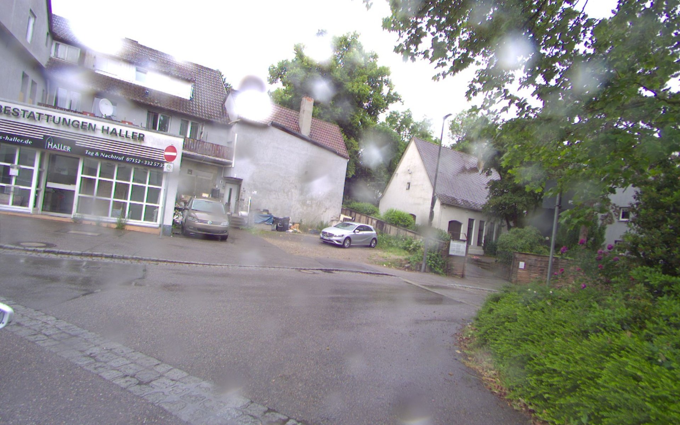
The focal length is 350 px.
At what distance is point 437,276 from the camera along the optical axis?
17788 mm

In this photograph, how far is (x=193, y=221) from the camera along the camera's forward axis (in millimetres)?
14569

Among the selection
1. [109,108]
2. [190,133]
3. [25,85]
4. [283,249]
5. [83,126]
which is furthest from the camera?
[190,133]

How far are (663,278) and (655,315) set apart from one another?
647 mm

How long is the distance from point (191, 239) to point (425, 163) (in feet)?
77.9

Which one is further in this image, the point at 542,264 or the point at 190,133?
the point at 190,133

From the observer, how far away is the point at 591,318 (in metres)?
4.02

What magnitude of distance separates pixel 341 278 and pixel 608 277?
23.7 feet

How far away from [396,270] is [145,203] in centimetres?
1110

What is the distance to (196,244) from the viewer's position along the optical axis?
41.8ft

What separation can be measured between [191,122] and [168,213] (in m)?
12.4

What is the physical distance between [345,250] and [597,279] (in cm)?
1423

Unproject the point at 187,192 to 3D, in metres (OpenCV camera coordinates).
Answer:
(-10.58, -1.98, 24.05)

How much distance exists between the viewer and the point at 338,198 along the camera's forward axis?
28616 mm

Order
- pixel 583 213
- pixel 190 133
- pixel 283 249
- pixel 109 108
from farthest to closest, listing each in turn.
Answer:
1. pixel 190 133
2. pixel 109 108
3. pixel 283 249
4. pixel 583 213

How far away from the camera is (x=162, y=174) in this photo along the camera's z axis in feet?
45.8

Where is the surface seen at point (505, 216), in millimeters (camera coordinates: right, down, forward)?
(14050, -477, 29864)

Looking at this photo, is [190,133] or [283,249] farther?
[190,133]

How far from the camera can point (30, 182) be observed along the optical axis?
12.4m

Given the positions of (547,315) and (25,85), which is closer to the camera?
(547,315)

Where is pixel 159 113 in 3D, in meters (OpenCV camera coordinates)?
(-11.89, -6.84, 22.84)

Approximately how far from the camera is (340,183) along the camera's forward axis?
28.6 m

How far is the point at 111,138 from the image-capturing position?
1304cm
